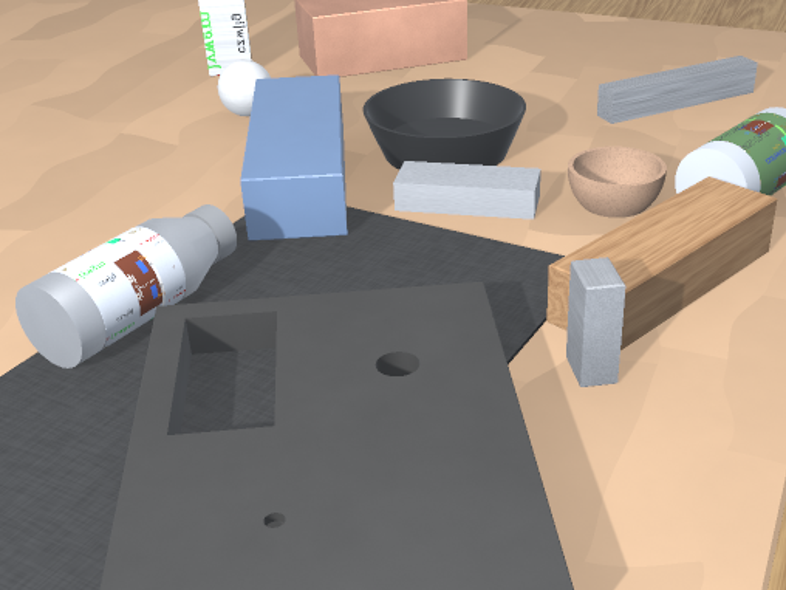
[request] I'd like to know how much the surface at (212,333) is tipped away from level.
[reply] 90°.
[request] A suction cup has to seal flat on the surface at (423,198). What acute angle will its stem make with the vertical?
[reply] 90°.
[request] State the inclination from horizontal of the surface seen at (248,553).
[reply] 0°.
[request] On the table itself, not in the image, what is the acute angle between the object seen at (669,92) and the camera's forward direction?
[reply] 67°.
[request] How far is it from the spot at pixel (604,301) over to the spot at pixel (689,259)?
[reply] 8.7 cm.
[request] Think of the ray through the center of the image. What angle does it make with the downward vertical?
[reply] 60°.
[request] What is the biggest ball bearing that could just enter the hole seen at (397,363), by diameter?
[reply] 2.0 cm.
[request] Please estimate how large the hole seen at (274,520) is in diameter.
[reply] 0.8 cm.
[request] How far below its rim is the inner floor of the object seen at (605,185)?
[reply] 2.2 cm.
